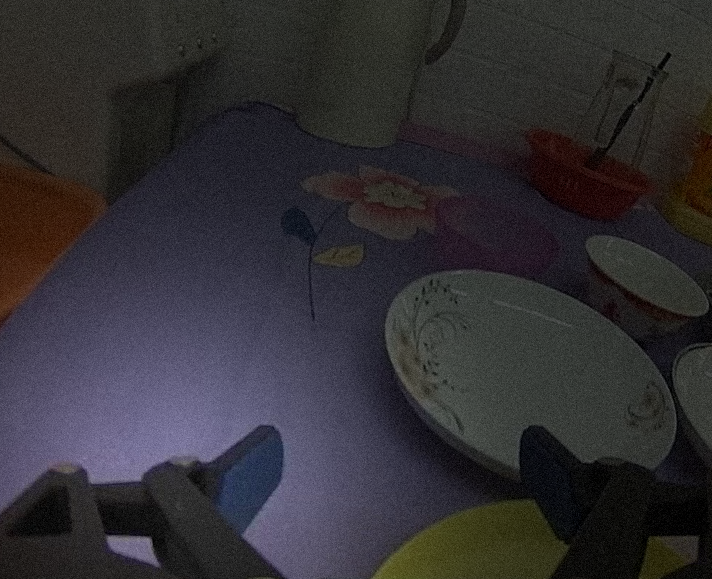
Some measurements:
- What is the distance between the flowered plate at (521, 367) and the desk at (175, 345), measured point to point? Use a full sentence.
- From the flowered plate at (521, 367) to the desk at (175, 345) it is 0.206 m.
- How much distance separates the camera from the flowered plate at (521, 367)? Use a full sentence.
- Seen from the camera, the flowered plate at (521, 367) lies at a depth of 0.323 m.
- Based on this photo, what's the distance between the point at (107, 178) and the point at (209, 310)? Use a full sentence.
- Taking depth into account, the point at (107, 178) and the point at (209, 310) are 0.371 m apart.
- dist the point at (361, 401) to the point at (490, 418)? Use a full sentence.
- The actual distance between the point at (361, 401) and the point at (490, 418) is close to 0.070 m.
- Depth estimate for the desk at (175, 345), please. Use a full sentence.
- In this image, the depth of the desk at (175, 345) is roughly 0.279 m.
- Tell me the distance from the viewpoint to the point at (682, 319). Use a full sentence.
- Relative to the camera, the point at (682, 319) sits at a depth of 0.343 m.
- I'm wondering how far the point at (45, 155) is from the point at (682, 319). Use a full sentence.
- The point at (682, 319) and the point at (45, 155) are 0.675 m apart.
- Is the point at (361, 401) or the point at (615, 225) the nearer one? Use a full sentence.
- Comparing the point at (361, 401) and the point at (615, 225), the smaller distance from the camera belongs to the point at (361, 401).
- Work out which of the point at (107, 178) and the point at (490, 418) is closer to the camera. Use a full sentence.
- Between the point at (107, 178) and the point at (490, 418), the one that comes first in depth is the point at (490, 418).
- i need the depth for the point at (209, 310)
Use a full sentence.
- The camera sees the point at (209, 310) at a depth of 0.310 m.
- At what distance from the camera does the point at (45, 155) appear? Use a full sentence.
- The camera sees the point at (45, 155) at a depth of 0.554 m.
